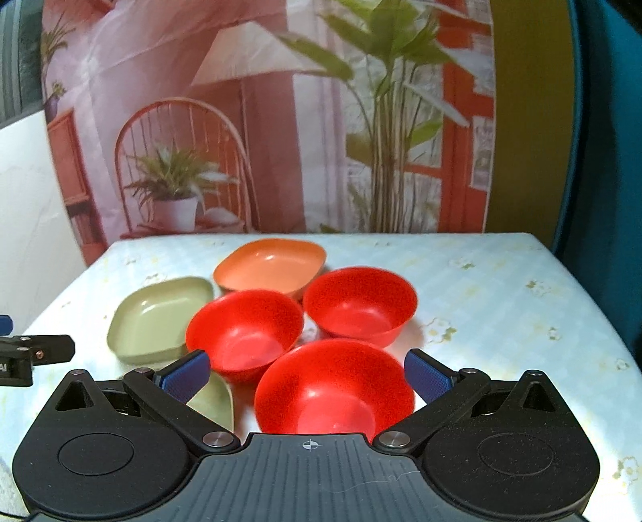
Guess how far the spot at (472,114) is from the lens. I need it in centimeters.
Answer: I'd estimate 43.3 centimeters.
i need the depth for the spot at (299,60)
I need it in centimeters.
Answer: About 44.8 centimeters from the camera.
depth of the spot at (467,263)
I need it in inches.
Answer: I'd estimate 16.8 inches.
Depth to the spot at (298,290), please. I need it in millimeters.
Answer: 349 millimeters or so.
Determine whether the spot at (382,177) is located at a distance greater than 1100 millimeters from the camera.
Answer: Nope
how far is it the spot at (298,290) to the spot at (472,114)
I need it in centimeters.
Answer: It's about 46.5 centimeters.
